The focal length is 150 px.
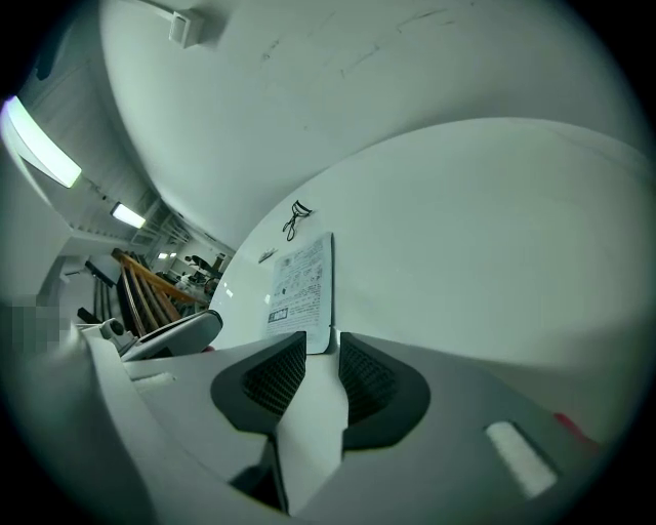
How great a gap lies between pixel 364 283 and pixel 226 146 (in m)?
0.691

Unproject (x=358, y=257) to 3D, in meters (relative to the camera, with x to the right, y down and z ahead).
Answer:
(0.034, 0.000, 0.154)

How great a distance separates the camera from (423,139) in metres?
0.187

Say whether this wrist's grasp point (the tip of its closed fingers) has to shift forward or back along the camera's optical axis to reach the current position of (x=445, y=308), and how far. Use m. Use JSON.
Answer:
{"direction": "back", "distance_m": 0.026}

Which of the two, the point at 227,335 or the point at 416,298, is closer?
the point at 416,298

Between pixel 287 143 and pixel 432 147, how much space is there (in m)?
0.378

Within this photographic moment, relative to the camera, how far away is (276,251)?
1.016ft

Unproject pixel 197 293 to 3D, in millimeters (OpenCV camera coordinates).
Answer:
(-2544, 728, 2563)

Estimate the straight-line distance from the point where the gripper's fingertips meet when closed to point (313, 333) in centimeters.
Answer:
3.4

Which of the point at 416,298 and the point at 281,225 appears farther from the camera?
the point at 281,225

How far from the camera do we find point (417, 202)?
0.139 metres

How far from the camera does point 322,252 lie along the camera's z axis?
0.197 meters

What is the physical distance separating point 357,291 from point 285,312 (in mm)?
97

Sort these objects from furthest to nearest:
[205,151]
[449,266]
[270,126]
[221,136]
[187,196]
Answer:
[187,196] > [205,151] > [221,136] > [270,126] > [449,266]

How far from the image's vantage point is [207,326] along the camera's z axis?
0.372 feet

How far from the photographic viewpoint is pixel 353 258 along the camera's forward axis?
0.157 m

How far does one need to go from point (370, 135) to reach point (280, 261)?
0.331 m

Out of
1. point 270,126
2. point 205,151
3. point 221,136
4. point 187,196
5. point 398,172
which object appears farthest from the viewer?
point 187,196

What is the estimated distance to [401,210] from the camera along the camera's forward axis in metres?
0.148

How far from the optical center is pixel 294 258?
0.236m

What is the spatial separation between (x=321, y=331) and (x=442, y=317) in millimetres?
97

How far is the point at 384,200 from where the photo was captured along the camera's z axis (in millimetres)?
174

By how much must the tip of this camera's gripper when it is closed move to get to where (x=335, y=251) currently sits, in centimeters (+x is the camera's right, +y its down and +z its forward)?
(2.0, -6.0, 7.6)

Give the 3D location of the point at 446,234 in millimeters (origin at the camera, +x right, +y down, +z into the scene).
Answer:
(96, -18, 103)

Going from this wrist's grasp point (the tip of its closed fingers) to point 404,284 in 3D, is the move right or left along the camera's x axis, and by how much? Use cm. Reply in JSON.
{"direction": "right", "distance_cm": 6.7}

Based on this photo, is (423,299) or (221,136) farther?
(221,136)

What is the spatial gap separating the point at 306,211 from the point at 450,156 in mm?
246
